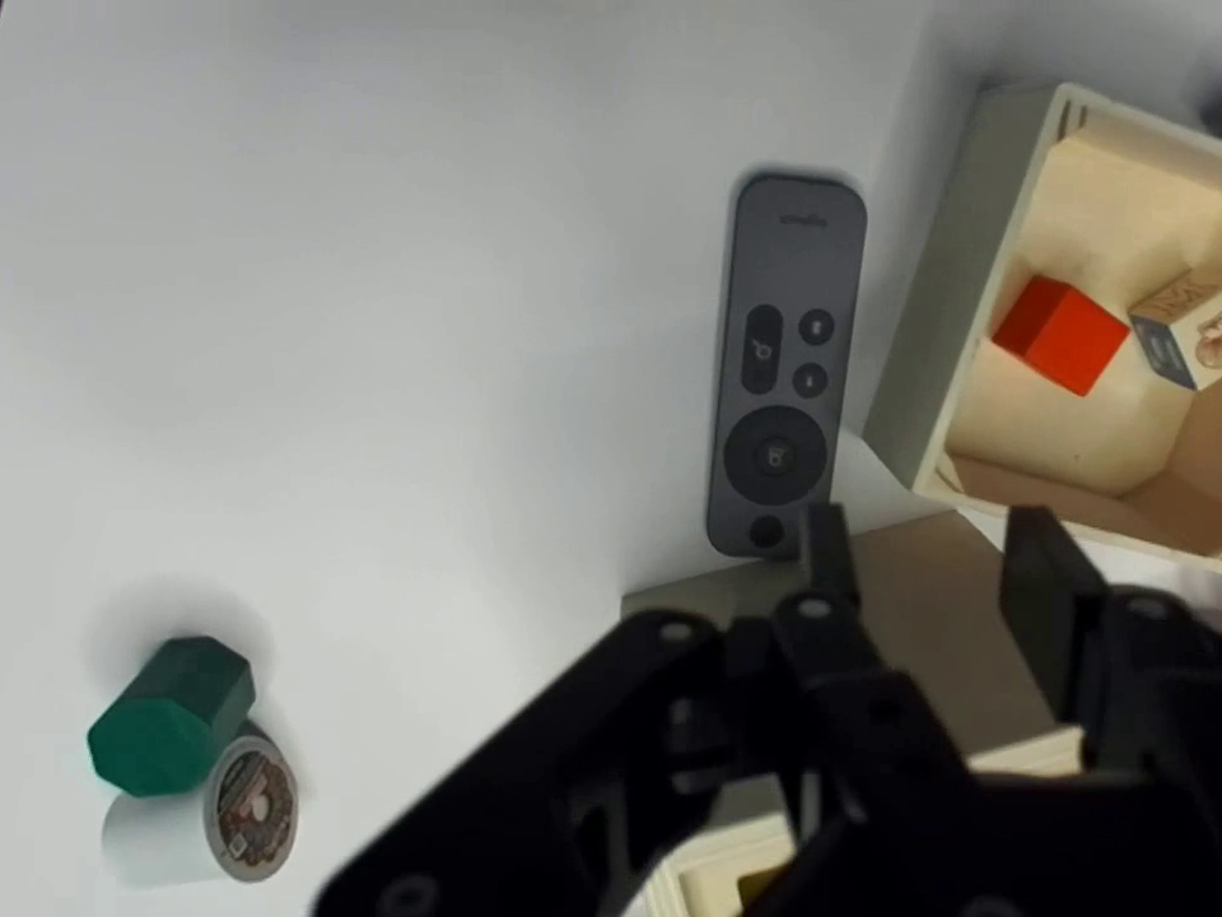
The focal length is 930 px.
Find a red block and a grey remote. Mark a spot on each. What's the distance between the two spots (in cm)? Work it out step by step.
Red block: at (1063, 335), depth: about 32.7 cm
Grey remote: at (789, 266), depth: about 33.1 cm
Difference across the image: about 9.9 cm
Depth difference = 33.1 - 32.7 = 0.4 cm
Straight-line distance = sqrt(difference across the image^2 + depth difference^2) = sqrt(9.9^2 + 0.4^2) = 9.9 cm
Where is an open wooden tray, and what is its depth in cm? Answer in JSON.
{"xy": [926, 369], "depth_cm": 31.6}
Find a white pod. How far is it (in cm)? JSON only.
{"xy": [199, 815], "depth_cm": 31.0}
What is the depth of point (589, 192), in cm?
31.6
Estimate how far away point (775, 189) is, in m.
0.322
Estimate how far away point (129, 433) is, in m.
0.313
